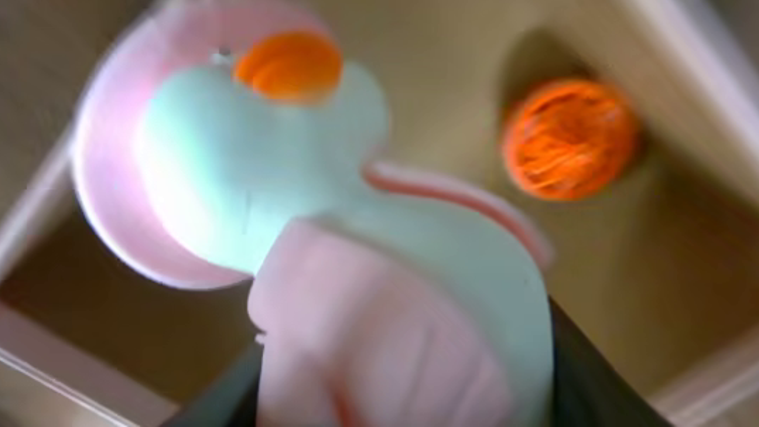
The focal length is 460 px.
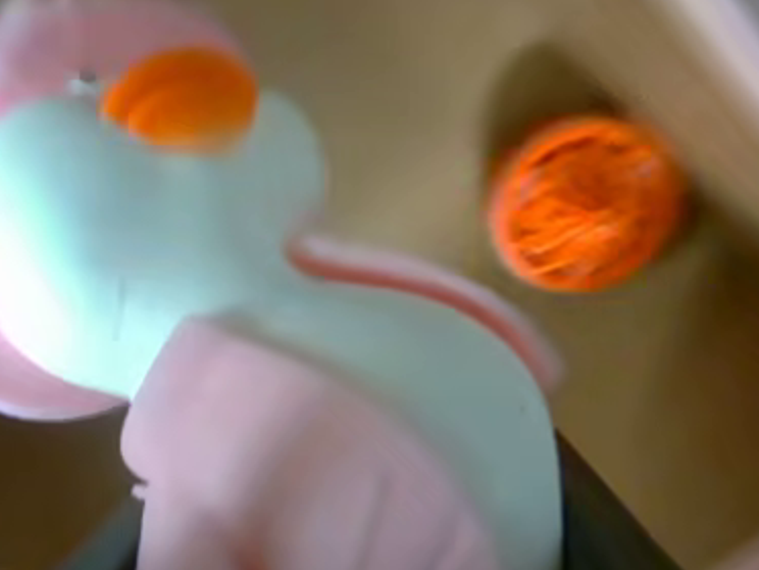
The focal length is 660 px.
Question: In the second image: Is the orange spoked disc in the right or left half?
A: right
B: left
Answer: A: right

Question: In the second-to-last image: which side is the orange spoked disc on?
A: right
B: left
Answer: A: right

